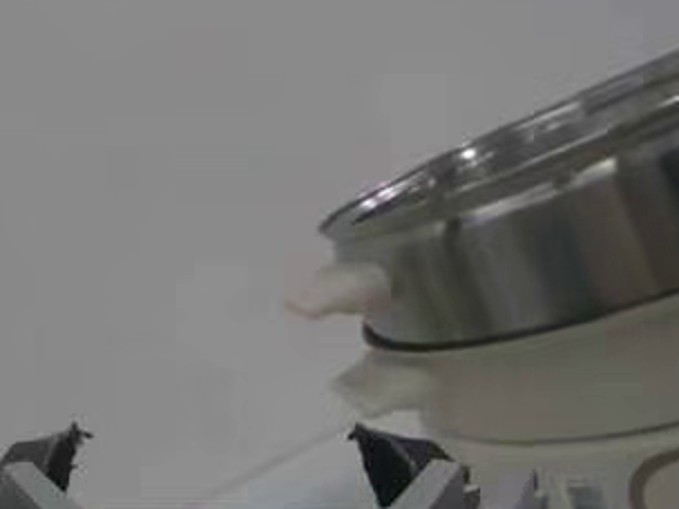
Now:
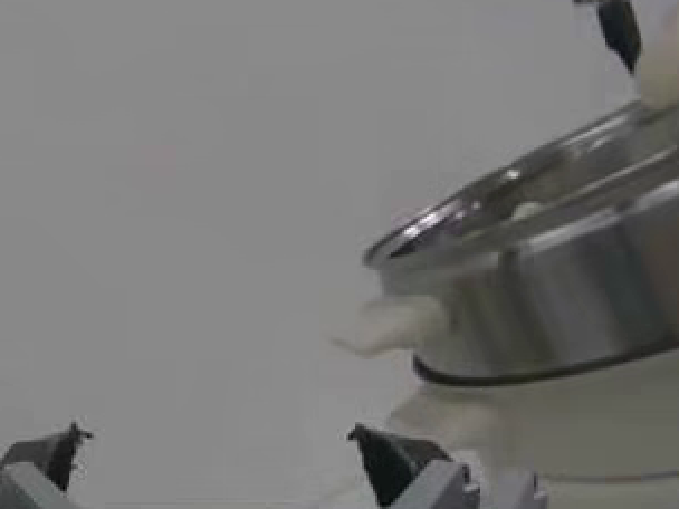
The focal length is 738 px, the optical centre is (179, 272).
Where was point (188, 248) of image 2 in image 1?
[158, 210]
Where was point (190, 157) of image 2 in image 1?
[164, 119]
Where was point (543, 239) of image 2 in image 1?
[486, 211]
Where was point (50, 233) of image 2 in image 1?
[21, 188]
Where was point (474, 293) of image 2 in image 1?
[419, 261]
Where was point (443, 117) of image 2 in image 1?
[415, 92]
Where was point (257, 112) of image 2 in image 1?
[232, 78]
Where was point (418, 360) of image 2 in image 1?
[367, 326]
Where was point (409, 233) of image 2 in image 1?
[366, 205]
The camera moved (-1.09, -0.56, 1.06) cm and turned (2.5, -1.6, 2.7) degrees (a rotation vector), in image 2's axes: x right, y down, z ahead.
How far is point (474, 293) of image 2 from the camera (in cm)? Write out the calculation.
Match in image 1: (419, 261)
Lens distortion: small
Corrected for the turn = (419, 261) rotated by (-2.5, 1.6, -2.7) degrees = (442, 281)
Disparity in x = 442 - 474 = -32 px
Pixels from centre = 442 - 179 = 263 px
Depth = (focal length * move right - pixels from centre * move ahead) / disparity = (738 * (-1.09) - 263 * 1.06) / (-32) = (-804.42 - 278.78) / (-32) = -1083.2 / (-32) = 33.9 cm
